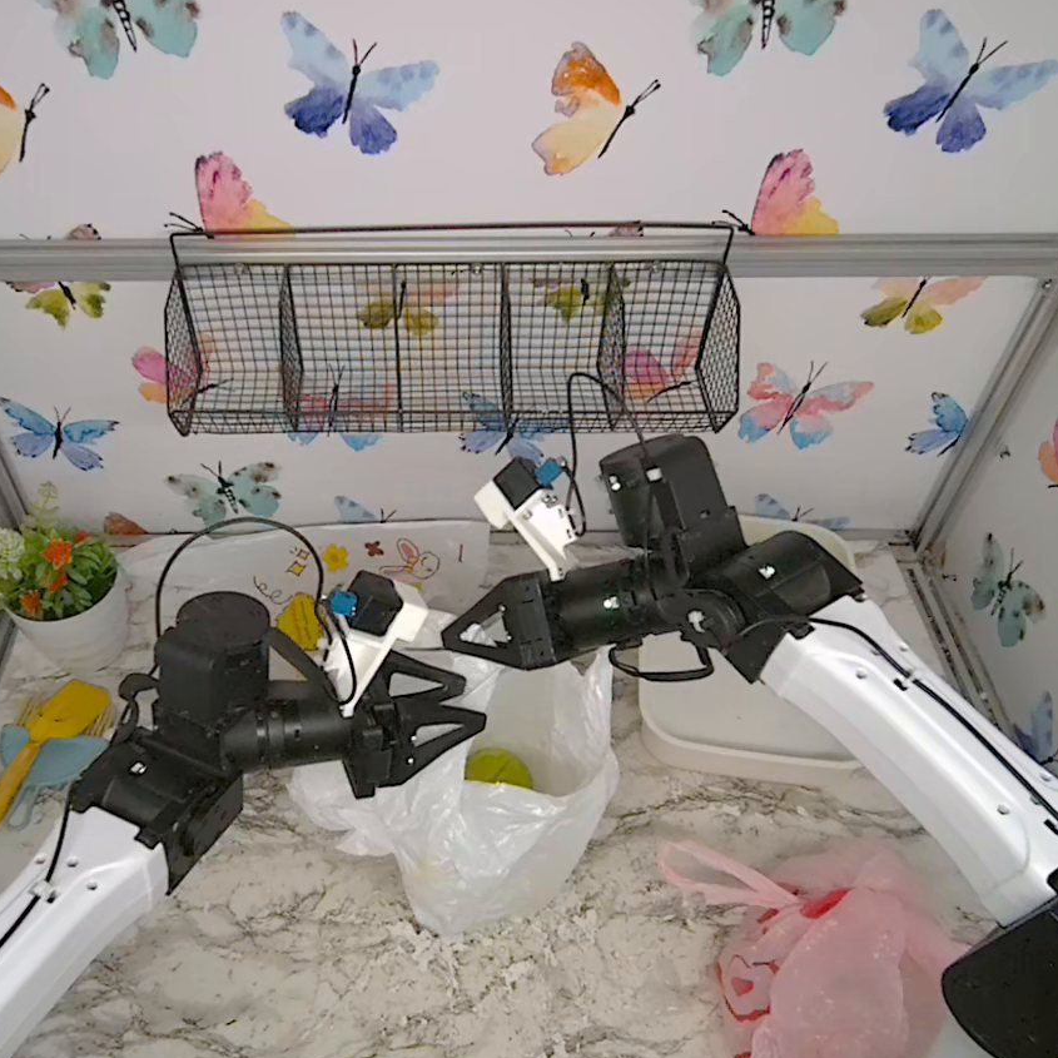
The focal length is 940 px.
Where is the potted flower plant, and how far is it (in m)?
(51, 581), 0.976 m
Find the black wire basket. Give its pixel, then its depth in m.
(292, 331), 0.997 m
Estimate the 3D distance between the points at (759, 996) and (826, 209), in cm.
75.0
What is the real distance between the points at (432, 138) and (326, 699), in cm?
57.1
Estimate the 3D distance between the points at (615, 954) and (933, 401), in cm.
74.9
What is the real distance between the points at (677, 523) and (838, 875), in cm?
37.4
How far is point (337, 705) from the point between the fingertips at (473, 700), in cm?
11.0
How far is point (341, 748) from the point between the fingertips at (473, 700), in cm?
11.0
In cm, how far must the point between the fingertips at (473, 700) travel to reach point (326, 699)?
11.7
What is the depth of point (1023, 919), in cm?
45.4
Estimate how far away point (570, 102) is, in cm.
86.4
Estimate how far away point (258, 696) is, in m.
0.60
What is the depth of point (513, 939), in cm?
89.8
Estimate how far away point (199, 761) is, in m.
0.59
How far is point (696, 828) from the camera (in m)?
0.97
